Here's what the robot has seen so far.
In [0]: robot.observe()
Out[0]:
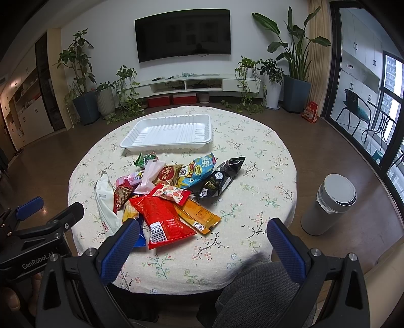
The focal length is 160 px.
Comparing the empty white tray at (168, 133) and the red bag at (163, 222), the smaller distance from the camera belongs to the red bag.
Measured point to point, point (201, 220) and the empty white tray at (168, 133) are 36.8cm apart.
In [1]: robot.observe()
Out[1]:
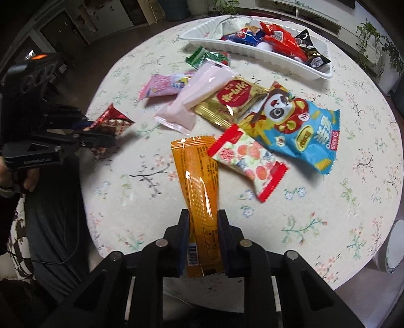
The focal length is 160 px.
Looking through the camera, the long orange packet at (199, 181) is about 13.0cm away.
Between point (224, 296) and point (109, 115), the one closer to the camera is point (224, 296).
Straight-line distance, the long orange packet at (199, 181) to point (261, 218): 6.2cm.
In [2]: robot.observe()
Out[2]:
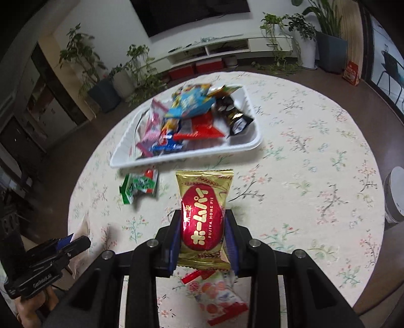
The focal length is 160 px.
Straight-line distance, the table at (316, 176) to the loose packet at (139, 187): 25.0cm.
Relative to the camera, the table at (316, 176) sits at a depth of 16.7cm.
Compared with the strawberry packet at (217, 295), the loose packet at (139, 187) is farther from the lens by 9.6cm.
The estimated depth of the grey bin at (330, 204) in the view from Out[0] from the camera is 46.0cm.
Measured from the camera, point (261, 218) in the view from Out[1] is 12.3cm away.
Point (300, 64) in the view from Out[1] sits 13.7cm from the camera.
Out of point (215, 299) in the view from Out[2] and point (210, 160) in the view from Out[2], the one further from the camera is point (210, 160) in the view from Out[2].
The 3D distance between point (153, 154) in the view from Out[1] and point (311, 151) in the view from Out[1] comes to 15.8cm.
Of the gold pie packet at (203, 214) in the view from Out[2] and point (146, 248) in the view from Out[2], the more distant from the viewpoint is the gold pie packet at (203, 214) in the view from Out[2].
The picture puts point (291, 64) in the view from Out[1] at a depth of 14.8cm.
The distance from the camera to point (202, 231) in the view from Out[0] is 22.9cm.
